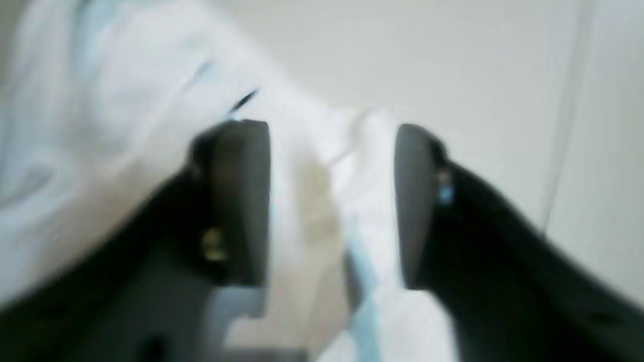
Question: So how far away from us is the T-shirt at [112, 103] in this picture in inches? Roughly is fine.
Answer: 8

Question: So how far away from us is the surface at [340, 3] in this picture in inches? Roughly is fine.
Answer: 10

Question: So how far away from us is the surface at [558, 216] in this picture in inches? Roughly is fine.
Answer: 8

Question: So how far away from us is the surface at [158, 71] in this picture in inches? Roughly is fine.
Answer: 8

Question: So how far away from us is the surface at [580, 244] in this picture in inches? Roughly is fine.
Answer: 8

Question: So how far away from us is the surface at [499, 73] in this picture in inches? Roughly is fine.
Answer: 9

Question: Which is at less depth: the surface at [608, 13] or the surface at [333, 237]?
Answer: surface at [333, 237]

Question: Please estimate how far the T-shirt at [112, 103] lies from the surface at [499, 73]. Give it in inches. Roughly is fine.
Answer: 9

